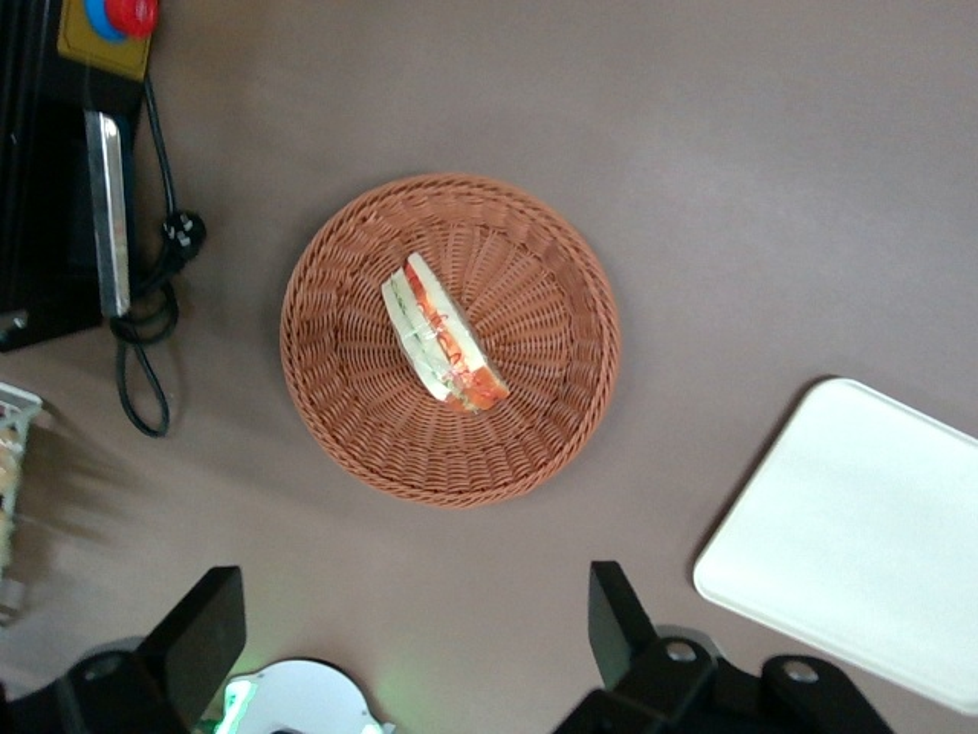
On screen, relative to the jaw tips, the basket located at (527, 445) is higher.
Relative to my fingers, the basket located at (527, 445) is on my right.
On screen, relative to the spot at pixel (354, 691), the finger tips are higher.
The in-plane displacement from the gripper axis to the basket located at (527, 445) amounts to 4.7cm right and 8.0cm down.
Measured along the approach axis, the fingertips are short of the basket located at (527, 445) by 39.0cm.
